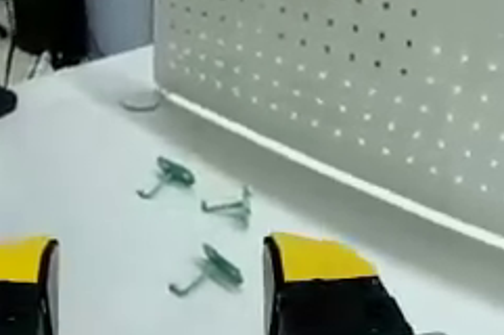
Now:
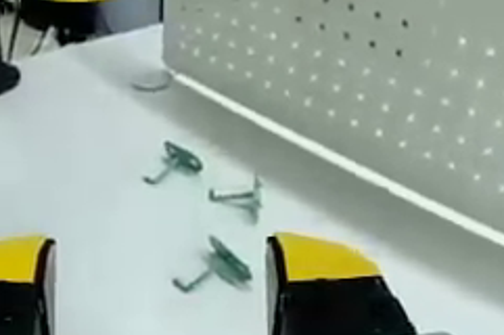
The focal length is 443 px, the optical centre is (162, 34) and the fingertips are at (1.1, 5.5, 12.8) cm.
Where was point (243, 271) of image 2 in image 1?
[235, 275]
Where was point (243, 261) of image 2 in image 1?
[236, 266]
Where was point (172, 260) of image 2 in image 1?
[167, 267]
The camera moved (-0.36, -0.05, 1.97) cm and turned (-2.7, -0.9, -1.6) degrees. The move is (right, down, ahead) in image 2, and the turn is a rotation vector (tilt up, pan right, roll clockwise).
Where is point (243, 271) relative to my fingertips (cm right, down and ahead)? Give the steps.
Same point in image 1: (235, 275)
Lens distortion: too large to triangulate
Depth: about 26.8 cm
Right of the camera: about 5.6 cm
Down from the camera: about 16.1 cm
From the fingertips = (right, down, depth) - fingertips = (5.6, 16.1, 26.8) - (1.1, 5.5, 12.8) = (4.5, 10.6, 14.0) cm
Between the fingers? no
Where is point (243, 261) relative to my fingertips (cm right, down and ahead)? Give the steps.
Same point in image 1: (236, 266)
Lens distortion: too large to triangulate
Depth: about 28.5 cm
Right of the camera: about 5.9 cm
Down from the camera: about 16.4 cm
From the fingertips = (right, down, depth) - fingertips = (5.9, 16.4, 28.5) - (1.1, 5.5, 12.8) = (4.8, 10.9, 15.7) cm
Between the fingers? no
